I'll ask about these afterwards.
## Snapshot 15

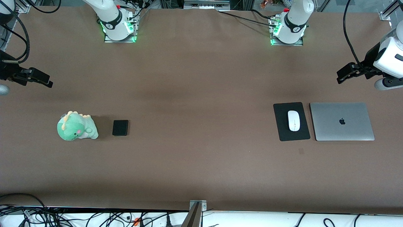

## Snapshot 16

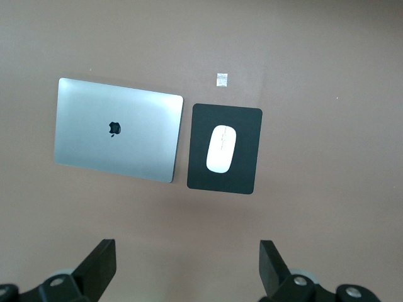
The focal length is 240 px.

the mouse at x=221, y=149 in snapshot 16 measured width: 5.8 centimeters.
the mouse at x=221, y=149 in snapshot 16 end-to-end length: 11.5 centimeters.
